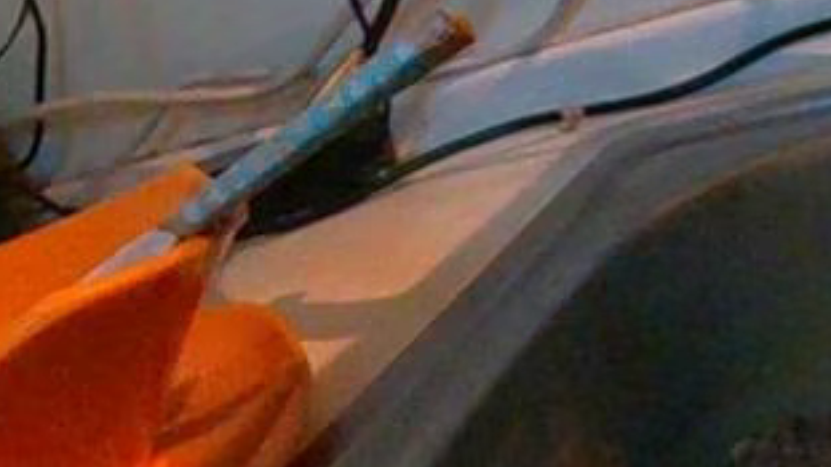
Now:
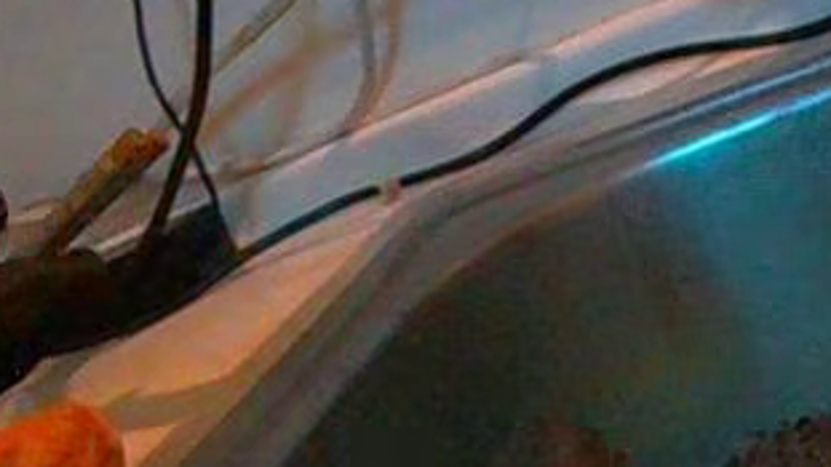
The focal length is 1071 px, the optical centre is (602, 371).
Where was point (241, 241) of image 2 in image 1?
[404, 152]
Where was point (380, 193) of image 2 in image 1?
[562, 119]
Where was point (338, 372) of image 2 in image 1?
[532, 308]
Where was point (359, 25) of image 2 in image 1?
out of view
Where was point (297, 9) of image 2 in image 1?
out of view
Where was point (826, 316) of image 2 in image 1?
out of view
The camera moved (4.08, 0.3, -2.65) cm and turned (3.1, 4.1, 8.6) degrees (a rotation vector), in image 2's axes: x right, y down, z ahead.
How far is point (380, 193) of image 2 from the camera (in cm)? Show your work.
Match in image 1: (562, 119)
Lens distortion: small
Without the rotation = (562, 119) rotated by (-3.1, -4.1, -8.6) degrees = (453, 192)
Parallax in x = 453 − 380 = 73 px
Pixels from centre = 453 − 602 = -149 px
Depth = (focal length × move right − pixels from centre × move ahead) ÷ parallax = (1071 × 4.08 − (-149) × (-2.65)) ÷ 73 = (4369.68 − 394.85) ÷ 73 = 3974.83 ÷ 73 = 54.4 cm
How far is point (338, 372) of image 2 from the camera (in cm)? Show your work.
Match in image 1: (532, 308)
Lens distortion: small
Without the rotation = (532, 308) rotated by (-3.1, -4.1, -8.6) degrees = (451, 383)
Parallax in x = 451 − 338 = 113 px
Pixels from centre = 451 − 602 = -151 px
Depth = (focal length × move right − pixels from centre × move ahead) ÷ parallax = (1071 × 4.08 − (-151) × (-2.65)) ÷ 113 = (4369.68 − 400.15) ÷ 113 = 3969.53 ÷ 113 = 35.1 cm
